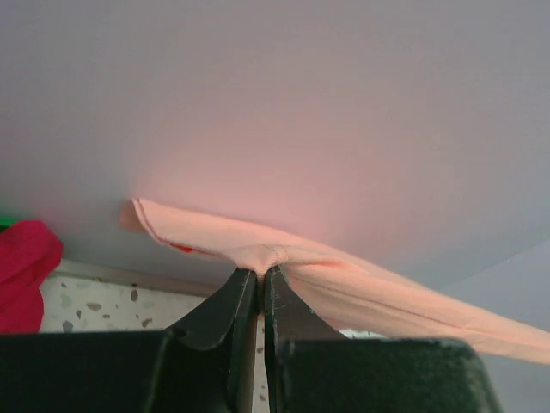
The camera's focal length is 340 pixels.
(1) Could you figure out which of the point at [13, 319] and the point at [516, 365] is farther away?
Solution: The point at [516, 365]
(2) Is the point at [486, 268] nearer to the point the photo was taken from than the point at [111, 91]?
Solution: No
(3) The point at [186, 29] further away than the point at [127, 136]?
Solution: No
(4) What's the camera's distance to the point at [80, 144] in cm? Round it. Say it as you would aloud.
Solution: Thirty-four centimetres
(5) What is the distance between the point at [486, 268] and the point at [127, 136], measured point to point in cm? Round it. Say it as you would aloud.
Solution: Eighty-eight centimetres
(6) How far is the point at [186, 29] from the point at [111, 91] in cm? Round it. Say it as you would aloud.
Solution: Nine centimetres
